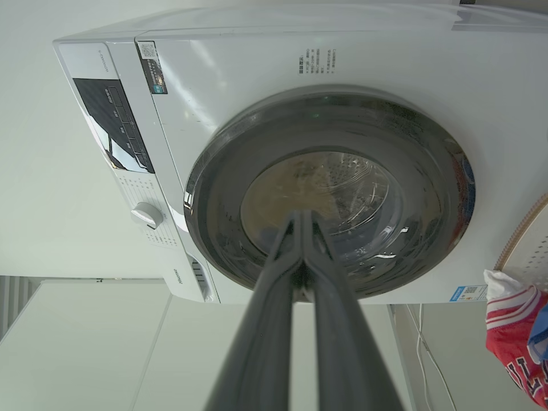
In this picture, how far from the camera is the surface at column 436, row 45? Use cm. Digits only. 32.6
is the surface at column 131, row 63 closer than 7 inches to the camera no
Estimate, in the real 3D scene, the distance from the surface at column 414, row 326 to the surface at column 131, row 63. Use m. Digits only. 1.455
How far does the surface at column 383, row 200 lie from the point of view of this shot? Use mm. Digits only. 529
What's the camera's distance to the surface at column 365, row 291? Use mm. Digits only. 610
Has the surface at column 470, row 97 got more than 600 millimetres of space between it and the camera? no
